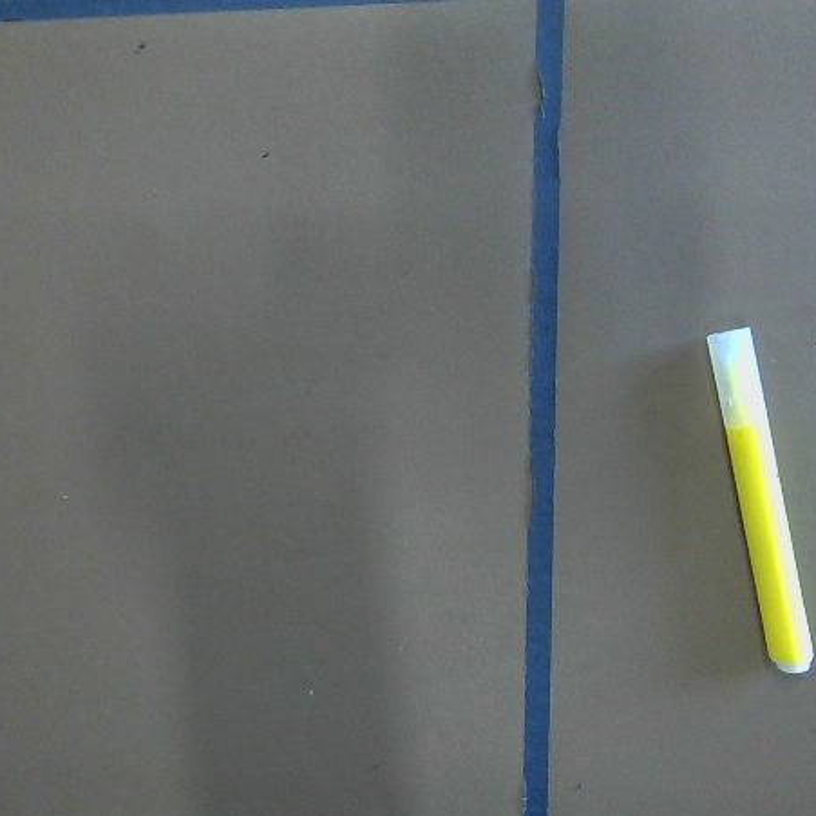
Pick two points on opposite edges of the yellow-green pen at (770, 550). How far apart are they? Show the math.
True size: about 13.3 cm
Edges: (728, 332), (794, 673)
Size in the image = sqrt((794 - 728)^2 + (673 - 332)^2) = 347 px
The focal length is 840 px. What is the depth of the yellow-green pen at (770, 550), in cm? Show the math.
Distance from the camera = focal length * true size / size in the image = 840 * 13.3 / 347 = 32.2 cm
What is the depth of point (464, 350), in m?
0.328
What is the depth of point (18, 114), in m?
0.337
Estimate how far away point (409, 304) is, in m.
0.329
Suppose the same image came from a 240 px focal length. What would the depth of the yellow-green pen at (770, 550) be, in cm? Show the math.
Distance from the camera = focal length * true size / size in the image = 240 * 13.3 / 347 = 9.2 cm
